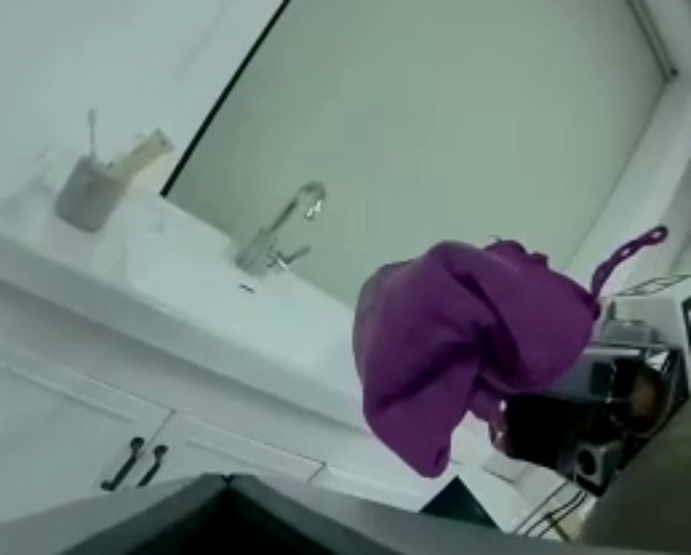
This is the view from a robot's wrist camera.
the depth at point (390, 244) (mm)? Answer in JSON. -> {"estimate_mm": 1339}
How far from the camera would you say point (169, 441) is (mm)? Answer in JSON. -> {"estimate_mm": 518}
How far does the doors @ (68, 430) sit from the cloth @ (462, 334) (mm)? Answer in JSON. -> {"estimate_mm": 523}
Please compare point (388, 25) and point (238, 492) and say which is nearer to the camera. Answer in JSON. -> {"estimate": "point (238, 492)"}
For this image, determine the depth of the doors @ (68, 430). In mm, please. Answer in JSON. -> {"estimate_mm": 442}
